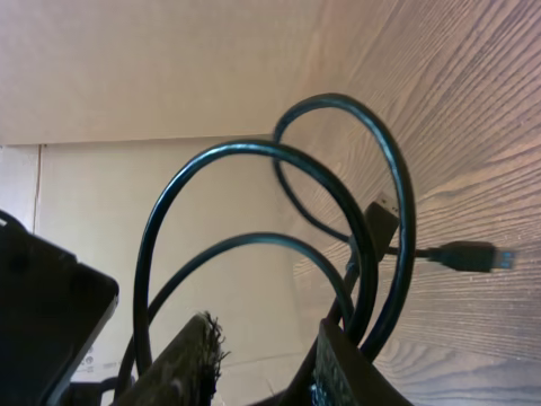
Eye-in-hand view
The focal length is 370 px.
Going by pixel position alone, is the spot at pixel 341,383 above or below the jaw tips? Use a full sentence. The spot at pixel 341,383 appears below the jaw tips in the photo.
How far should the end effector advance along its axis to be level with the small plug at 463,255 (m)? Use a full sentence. Only counting the approach direction, the small plug at 463,255 is forward of the fingertip plane by 0.223 m.
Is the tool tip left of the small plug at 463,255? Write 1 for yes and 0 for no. 1
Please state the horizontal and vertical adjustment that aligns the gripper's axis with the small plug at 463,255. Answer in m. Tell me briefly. The gripper should go 0.180 m right and 0.119 m down.
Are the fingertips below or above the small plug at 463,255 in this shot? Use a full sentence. In the shot, the fingertips are below the small plug at 463,255.
